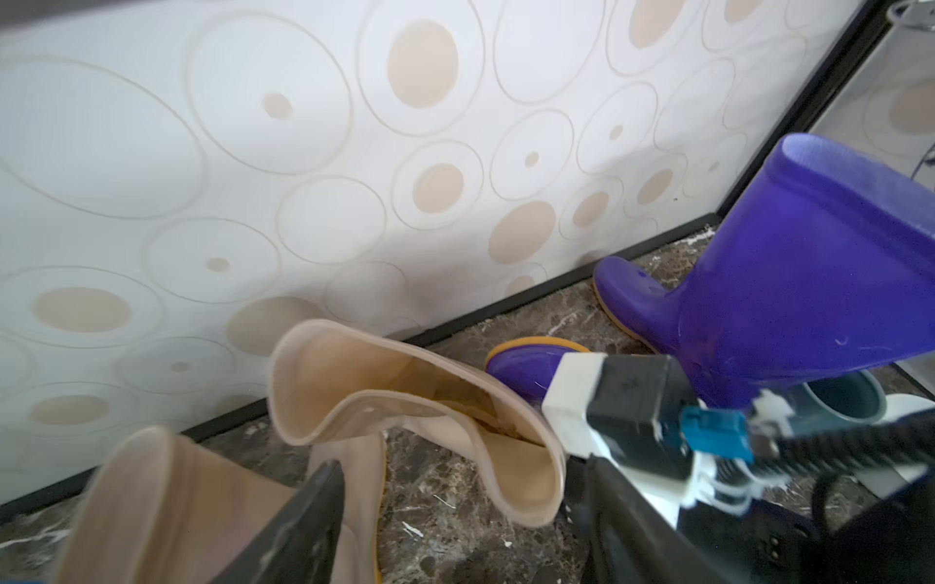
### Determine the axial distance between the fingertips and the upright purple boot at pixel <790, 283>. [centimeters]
around 17.2 centimeters

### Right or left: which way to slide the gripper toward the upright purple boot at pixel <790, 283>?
right

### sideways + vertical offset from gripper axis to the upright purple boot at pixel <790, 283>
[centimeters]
right by 26.0 centimeters, then down by 2.4 centimeters

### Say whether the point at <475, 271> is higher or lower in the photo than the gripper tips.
higher

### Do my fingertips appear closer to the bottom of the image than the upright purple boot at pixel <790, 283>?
yes

